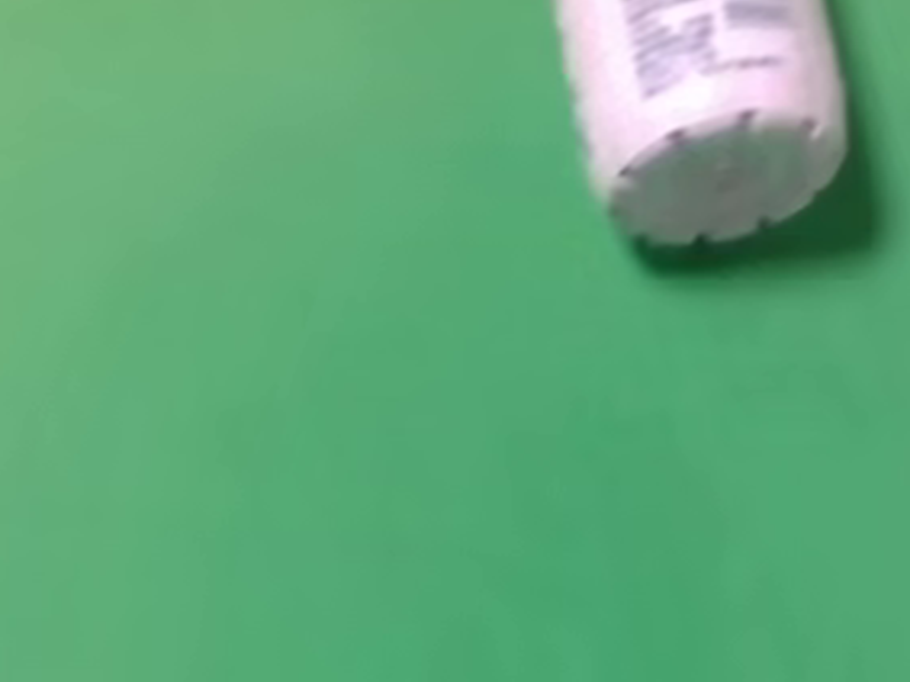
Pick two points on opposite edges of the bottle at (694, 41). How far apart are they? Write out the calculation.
True span ≈ 4.4 cm
Endpoints: (570, 65), (823, 18)
Apparent span = √((823 - 570)² + (65 - 18)²) = 257 px
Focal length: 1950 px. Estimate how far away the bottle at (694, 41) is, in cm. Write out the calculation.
Depth = focal length · true span / apparent span = 1950 · 4.4 / 257 = 33.4 cm
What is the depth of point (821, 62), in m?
0.34
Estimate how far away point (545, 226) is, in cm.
36.7
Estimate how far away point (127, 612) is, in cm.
34.9
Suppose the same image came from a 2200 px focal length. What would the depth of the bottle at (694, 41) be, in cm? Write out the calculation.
Depth = focal length · true span / apparent span = 2200 · 4.4 / 257 = 37.7 cm
